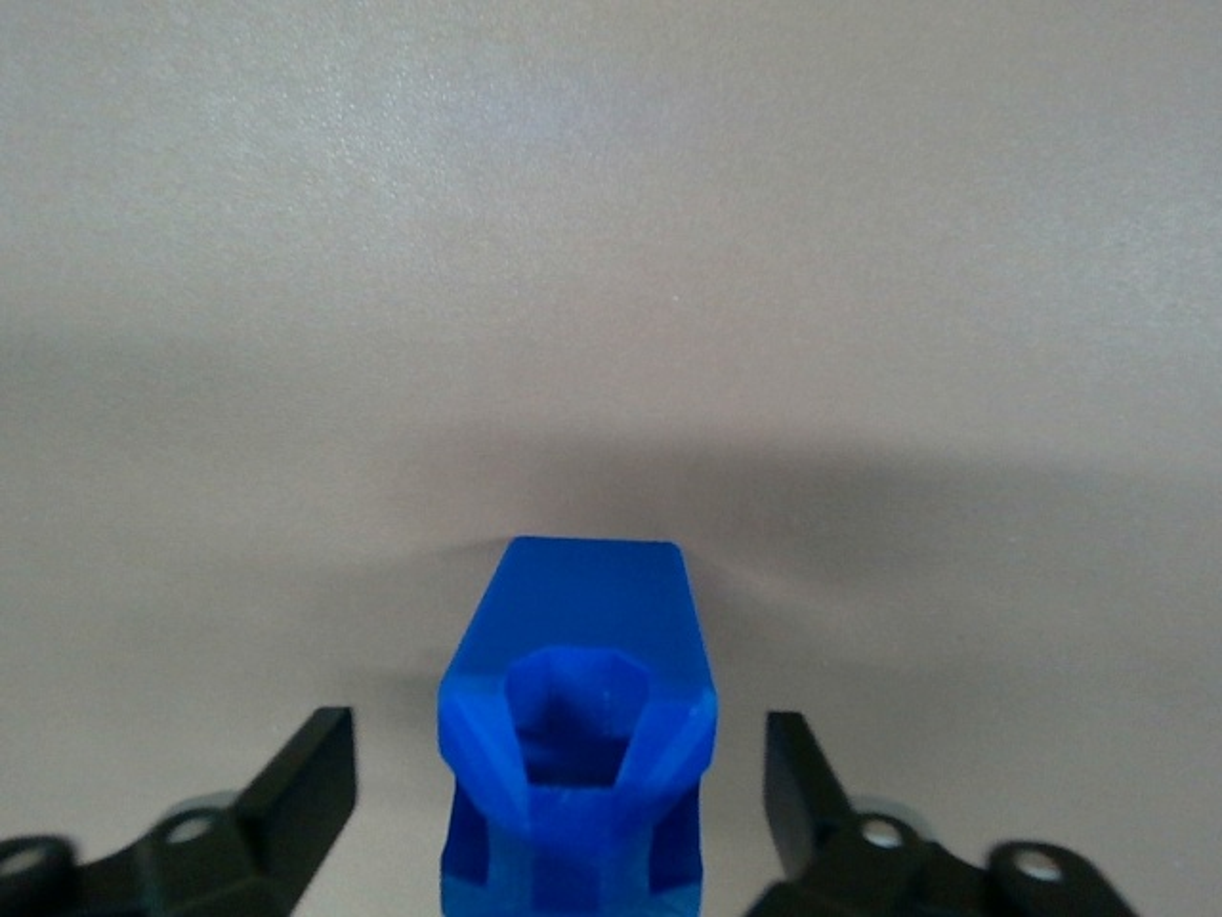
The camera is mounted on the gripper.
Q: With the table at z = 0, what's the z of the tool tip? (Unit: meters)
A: 0.048m
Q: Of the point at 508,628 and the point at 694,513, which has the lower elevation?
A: the point at 694,513
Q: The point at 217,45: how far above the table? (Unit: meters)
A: 0.000m
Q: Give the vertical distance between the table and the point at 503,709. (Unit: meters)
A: 0.080m
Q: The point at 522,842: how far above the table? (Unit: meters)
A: 0.090m
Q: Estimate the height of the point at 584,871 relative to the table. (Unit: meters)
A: 0.091m
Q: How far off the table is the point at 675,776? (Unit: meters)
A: 0.085m
